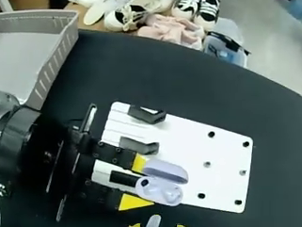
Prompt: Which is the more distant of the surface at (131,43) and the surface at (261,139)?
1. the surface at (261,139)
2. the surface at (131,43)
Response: 2

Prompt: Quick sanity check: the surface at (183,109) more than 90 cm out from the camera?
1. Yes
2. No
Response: 2

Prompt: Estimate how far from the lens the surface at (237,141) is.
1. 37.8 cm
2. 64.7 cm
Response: 1

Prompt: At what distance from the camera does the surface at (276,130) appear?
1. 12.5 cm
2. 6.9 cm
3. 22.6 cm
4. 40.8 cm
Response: 4

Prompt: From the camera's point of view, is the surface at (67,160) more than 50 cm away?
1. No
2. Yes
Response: 1

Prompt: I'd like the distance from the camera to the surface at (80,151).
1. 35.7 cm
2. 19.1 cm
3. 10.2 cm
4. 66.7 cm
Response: 2

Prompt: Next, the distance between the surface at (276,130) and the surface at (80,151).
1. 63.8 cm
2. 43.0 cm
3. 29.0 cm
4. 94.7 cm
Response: 2

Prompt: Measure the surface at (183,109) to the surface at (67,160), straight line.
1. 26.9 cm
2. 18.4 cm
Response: 1

